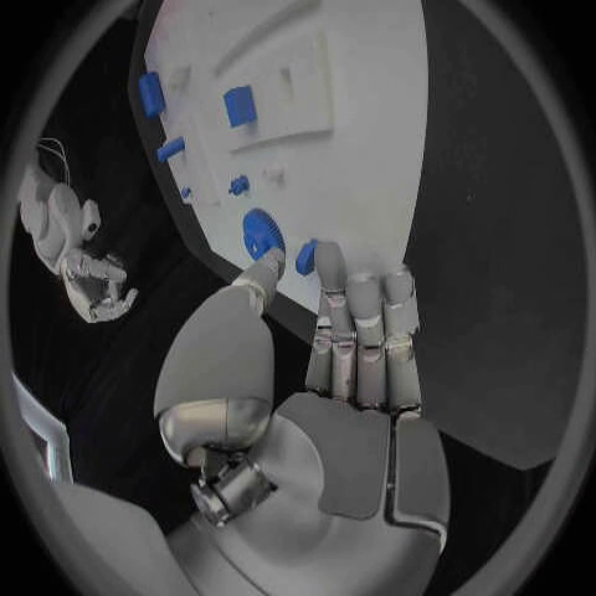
[INFO] small blue peg (x, y): (307,257)
[INFO] Euclidean the spot at (366,222)–the spot at (229,236) (mm): 234
[INFO] front-most of the spot at (446,347), the spot at (414,191): spot at (414,191)
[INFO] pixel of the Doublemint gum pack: not in the image
